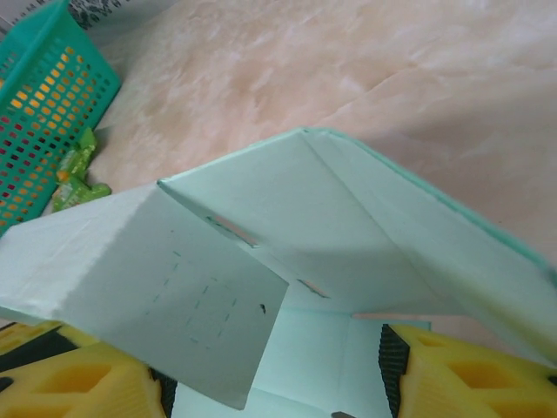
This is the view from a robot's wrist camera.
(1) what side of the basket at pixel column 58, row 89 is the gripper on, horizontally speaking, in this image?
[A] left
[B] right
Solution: B
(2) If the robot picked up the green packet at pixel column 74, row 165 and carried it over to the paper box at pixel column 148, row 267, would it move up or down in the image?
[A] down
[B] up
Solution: A
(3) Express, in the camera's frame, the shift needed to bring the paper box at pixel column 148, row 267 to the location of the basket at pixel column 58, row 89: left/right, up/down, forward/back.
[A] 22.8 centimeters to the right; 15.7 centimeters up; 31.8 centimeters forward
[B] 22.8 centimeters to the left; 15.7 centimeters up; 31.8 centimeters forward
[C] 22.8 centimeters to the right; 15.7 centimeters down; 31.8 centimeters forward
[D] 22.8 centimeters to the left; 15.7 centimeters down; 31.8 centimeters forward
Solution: B
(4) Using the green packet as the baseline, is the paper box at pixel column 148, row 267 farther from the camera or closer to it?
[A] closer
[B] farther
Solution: A
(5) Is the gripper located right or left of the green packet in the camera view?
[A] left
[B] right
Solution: B
